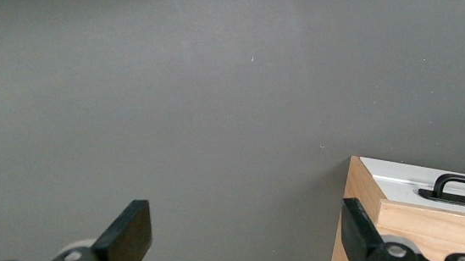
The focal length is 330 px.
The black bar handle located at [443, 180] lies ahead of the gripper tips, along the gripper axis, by 10.7in.
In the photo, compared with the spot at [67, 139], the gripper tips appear lower.
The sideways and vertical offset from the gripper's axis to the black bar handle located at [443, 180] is 9.7in to the right and 2.9in down.
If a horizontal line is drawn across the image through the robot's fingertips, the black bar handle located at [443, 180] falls above it.
